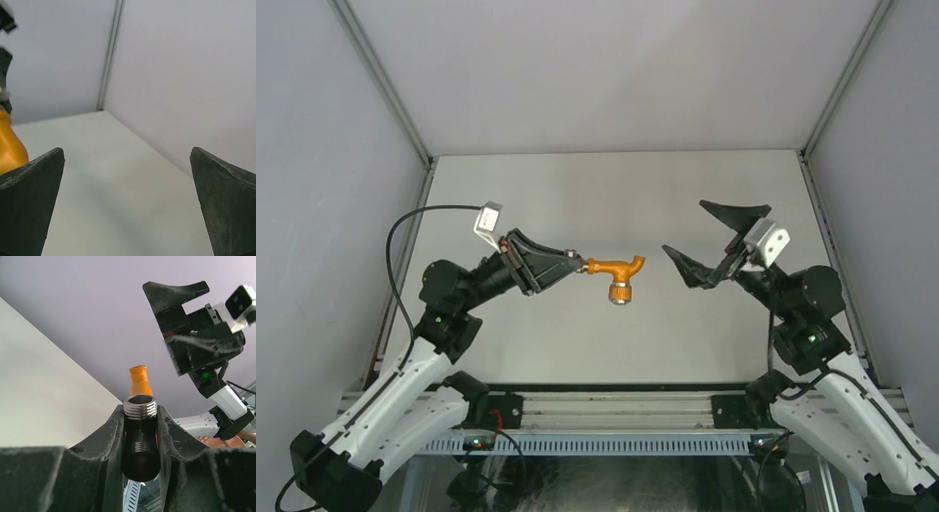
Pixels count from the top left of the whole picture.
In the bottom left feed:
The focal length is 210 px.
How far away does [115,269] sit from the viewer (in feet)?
2.365

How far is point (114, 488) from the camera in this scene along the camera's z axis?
8.3cm

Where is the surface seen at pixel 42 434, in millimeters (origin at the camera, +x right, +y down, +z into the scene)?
(-201, 120, 508)

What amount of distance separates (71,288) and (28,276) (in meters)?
0.164

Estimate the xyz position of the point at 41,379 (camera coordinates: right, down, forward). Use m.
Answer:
(-0.254, -0.012, 0.633)

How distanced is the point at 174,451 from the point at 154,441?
0.044 metres

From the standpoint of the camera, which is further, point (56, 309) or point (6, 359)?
point (56, 309)

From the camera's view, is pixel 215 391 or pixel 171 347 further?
pixel 215 391

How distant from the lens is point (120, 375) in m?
0.872

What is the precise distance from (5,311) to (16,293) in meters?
0.115

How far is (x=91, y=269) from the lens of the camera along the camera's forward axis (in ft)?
2.422

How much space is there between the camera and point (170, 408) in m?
0.890

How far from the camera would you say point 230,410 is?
522 mm

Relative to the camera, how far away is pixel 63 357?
788 millimetres

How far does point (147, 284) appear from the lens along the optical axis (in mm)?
297

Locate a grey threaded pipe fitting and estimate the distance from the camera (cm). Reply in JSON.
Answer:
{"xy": [139, 405], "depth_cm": 12.3}

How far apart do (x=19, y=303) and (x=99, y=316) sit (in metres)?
0.319

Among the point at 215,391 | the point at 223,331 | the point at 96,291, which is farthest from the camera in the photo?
the point at 96,291
